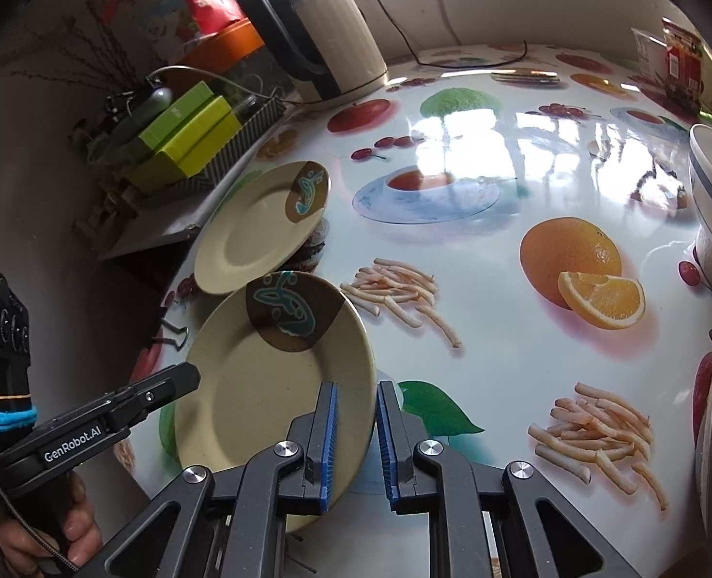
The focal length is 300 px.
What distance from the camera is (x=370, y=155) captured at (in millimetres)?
259

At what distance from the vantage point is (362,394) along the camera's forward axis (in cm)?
11.8

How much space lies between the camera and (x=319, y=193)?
0.732 ft

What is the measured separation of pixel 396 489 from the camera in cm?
6.6

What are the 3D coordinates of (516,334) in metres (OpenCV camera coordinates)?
(0.078, 0.021, 0.129)

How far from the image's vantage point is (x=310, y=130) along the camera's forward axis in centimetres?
35.2

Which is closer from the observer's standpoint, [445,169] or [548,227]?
[548,227]

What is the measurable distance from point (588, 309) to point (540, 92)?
273 millimetres

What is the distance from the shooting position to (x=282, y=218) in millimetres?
243

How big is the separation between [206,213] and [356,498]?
0.398m

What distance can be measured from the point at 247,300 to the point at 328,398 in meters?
0.097

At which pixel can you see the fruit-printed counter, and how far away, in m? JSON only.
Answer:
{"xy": [522, 372], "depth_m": 0.118}

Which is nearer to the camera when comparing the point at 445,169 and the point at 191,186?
the point at 445,169

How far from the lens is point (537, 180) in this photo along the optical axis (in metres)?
0.170

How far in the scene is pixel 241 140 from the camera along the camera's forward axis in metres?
0.413

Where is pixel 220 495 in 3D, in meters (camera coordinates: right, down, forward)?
(-0.037, 0.056, 0.061)

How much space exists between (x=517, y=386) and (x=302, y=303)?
11.7cm

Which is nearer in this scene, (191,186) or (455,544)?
(455,544)
